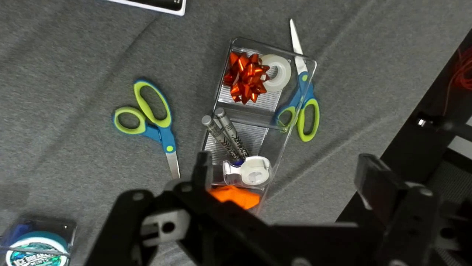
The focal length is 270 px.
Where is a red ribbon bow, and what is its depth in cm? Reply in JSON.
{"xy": [246, 77], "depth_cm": 34.1}
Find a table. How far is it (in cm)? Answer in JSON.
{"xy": [110, 55], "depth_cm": 35.8}
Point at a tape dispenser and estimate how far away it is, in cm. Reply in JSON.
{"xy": [254, 166], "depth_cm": 42.6}
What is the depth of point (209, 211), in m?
0.092
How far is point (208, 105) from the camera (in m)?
0.424
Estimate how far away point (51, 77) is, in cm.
35.1
